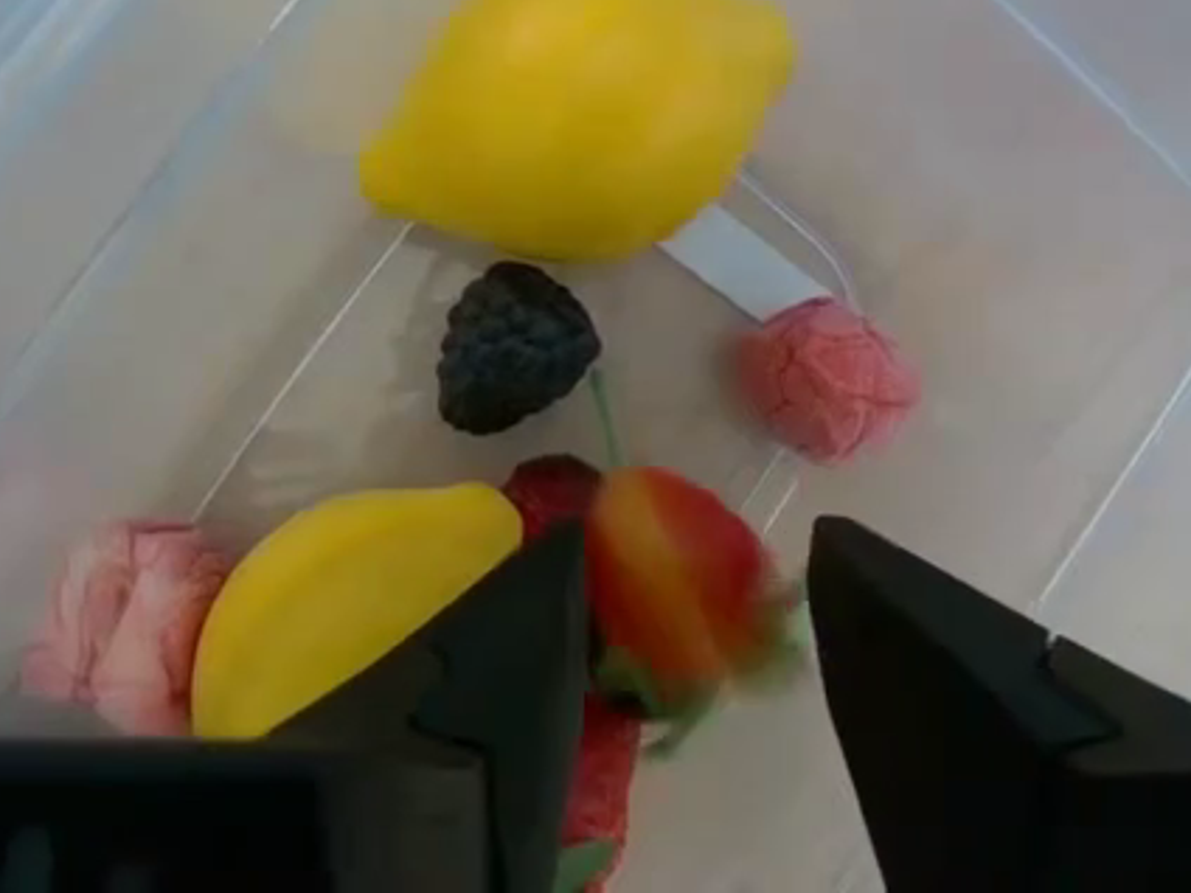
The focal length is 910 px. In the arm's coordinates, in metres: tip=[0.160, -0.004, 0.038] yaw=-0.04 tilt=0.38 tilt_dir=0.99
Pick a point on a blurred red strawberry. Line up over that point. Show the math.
Blurred red strawberry: pixel (675, 588)
Where the gripper would land: (669, 550)
Offset right in the image ~ 0.000 m
Offset up in the image ~ -0.005 m
Image right, in the arm's axes = (cos(yaw), sin(yaw)) = (cos(-0.04), sin(-0.04)) = (0.999, -0.040)
Image up, in the arm's axes = (-sin(yaw), cos(yaw)) = (0.040, 0.999)
Move = offset right * image right + offset up * image up = 0.000 * (0.999, -0.040) + (-0.005) * (0.040, 0.999) = (0.000, -0.005) m
New position = tip + move = (0.160, -0.004) + (0.000, -0.005) = (0.160, -0.009) m
Length of the move = sqrt(0.000**2 + (-0.005)**2) = 0.005 m
Lined up already (within 0.02 m)? 0.005 < 0.02, so yes
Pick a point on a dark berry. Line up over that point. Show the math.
Dark berry: pixel (521, 346)
Where the gripper would land: (669, 550)
Offset right in the image ~ -0.015 m
Offset up in the image ~ 0.025 m
Image right, in the arm's axes = (cos(yaw), sin(yaw)) = (cos(-0.04), sin(-0.04)) = (0.999, -0.040)
Image up, in the arm's axes = (-sin(yaw), cos(yaw)) = (0.040, 0.999)
Move = offset right * image right + offset up * image up = -0.015 * (0.999, -0.040) + 0.025 * (0.040, 0.999) = (-0.014, 0.026) m
New position = tip + move = (0.160, -0.004) + (-0.014, 0.026) = (0.146, 0.022) m
Length of the move = sqrt((-0.014)**2 + 0.026**2) = 0.030 m
Lined up already (within 0.02 m)? 0.030 >= 0.02, so no
